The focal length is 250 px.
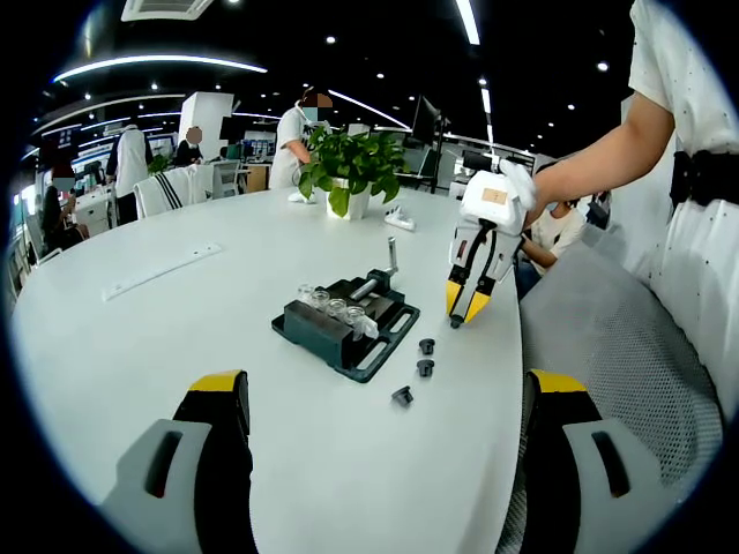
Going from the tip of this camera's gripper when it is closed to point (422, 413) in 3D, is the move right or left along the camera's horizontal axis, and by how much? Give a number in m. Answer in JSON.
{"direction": "right", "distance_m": 0.034}

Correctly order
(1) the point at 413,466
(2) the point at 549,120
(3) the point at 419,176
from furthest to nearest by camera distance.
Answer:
(2) the point at 549,120 → (3) the point at 419,176 → (1) the point at 413,466

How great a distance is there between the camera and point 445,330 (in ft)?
1.019

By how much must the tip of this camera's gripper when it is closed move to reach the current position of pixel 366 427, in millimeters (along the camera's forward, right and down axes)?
(58, -16, 74)

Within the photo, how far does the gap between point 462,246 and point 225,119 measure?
4.312 m

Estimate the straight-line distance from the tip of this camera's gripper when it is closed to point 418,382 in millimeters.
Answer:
129

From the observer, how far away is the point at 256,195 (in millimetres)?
1009

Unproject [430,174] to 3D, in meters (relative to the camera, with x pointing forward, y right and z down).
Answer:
(1.884, 0.408, -0.790)

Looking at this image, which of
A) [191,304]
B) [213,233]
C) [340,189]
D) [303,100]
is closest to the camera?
[191,304]

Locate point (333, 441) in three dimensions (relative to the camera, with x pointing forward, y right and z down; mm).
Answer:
(156, -38, 137)

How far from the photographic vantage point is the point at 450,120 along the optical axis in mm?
4840

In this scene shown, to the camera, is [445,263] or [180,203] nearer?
[445,263]

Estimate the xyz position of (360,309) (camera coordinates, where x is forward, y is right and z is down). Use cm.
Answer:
(24.1, -2.0, 4.0)

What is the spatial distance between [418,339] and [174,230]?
0.717 m

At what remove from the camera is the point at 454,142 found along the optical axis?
500.2 centimetres

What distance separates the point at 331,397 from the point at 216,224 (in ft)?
2.087

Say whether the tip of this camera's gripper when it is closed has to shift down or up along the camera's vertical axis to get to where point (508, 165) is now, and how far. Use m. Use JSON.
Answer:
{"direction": "up", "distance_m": 0.166}

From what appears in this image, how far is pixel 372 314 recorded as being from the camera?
0.849ft

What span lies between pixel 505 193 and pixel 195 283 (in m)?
0.454

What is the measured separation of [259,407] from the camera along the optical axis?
0.553ft

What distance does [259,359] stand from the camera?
0.718 feet

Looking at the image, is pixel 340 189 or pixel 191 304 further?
pixel 340 189

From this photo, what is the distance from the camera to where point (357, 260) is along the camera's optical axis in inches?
18.92

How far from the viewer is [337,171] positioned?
0.662 meters

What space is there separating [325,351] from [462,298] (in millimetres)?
190

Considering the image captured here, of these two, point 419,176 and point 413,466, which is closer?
point 413,466

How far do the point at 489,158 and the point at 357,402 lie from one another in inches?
170.83
